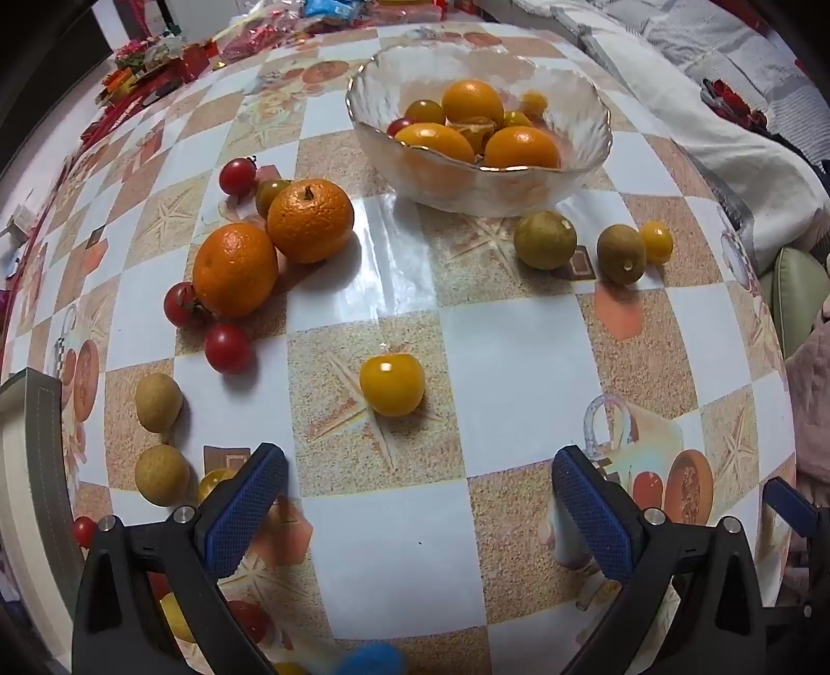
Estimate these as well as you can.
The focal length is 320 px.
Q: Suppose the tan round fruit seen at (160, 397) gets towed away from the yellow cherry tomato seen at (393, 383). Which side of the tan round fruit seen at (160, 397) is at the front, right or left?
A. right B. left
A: B.
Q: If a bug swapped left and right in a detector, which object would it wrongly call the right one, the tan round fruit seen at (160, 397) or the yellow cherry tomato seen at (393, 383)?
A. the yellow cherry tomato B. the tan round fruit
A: B.
